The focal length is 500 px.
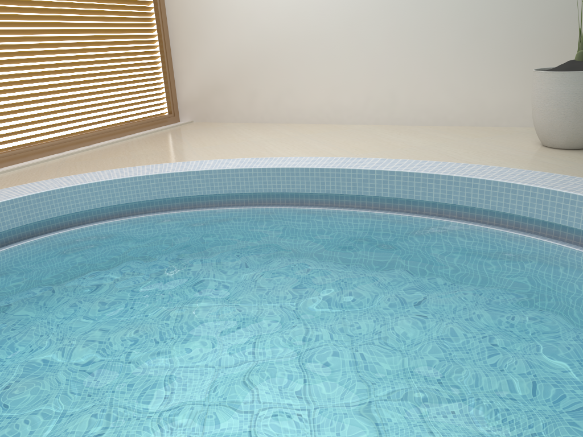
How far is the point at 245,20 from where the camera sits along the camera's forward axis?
628cm

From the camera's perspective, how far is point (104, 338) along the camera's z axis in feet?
7.61

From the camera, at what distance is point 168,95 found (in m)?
6.97

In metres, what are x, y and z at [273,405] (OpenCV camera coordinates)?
(-0.06, 0.68, 1.83)

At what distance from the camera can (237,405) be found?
6.04 ft

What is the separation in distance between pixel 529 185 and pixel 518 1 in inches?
112

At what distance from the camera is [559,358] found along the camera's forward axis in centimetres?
199

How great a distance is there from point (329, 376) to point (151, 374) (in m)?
0.72

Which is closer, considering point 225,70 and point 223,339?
point 223,339

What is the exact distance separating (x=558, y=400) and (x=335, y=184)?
232cm

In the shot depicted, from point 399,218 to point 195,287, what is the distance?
1.61 metres

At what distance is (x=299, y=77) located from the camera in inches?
245

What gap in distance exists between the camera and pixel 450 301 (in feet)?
8.08

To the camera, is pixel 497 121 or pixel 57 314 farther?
pixel 497 121

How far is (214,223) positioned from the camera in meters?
3.74

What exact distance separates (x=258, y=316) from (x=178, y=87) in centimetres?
531

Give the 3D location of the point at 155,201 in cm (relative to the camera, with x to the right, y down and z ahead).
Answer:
(-110, -14, 408)

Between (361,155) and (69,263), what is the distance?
100 inches

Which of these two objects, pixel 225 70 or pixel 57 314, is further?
pixel 225 70

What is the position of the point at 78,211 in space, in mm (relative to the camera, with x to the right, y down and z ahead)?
(-1589, -53, 3773)

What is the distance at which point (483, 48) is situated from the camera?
526 centimetres

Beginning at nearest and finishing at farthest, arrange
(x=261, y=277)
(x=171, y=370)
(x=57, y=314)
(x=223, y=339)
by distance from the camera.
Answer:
(x=171, y=370), (x=223, y=339), (x=57, y=314), (x=261, y=277)

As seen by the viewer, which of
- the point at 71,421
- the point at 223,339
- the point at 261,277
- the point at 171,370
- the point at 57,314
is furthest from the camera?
the point at 261,277
